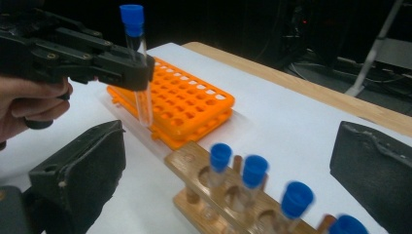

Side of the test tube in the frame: left.
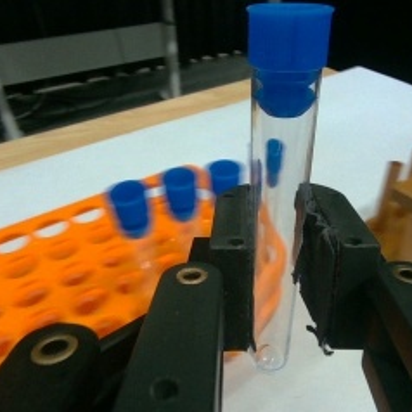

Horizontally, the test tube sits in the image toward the right.
